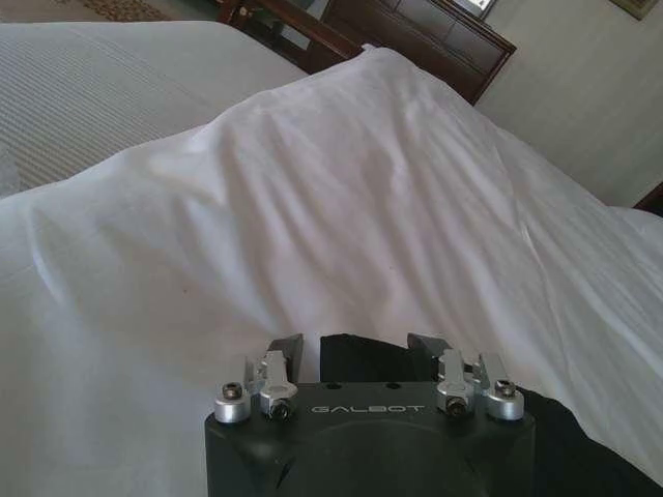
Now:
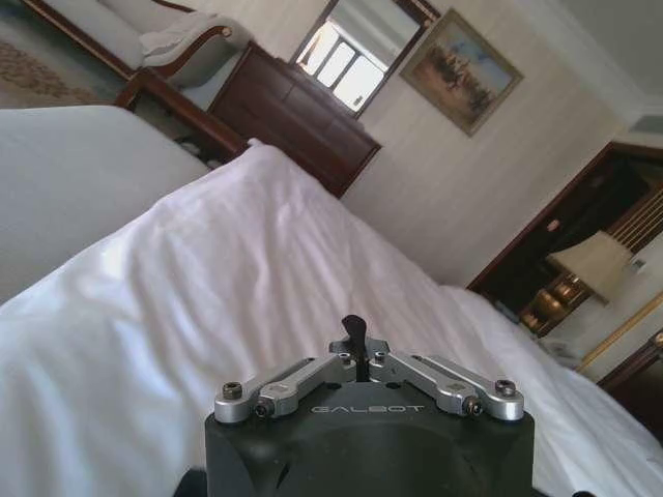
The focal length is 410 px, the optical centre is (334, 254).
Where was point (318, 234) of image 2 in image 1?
[458, 133]
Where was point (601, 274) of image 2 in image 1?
out of view
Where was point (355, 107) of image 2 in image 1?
[481, 5]
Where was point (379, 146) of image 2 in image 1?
[513, 48]
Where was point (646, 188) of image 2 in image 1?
out of view
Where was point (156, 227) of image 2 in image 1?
[257, 108]
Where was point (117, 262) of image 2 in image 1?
[203, 136]
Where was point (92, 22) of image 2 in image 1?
out of view
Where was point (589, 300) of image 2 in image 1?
out of view
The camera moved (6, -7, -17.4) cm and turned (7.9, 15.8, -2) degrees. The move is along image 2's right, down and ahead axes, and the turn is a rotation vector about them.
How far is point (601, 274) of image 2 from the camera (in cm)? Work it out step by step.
Match in image 1: out of view, so can't triangulate
Depth by eye ≈ 234.7 cm
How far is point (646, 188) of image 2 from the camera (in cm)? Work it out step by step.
Match in image 1: out of view, so can't triangulate
Depth by eye ≈ 304.3 cm
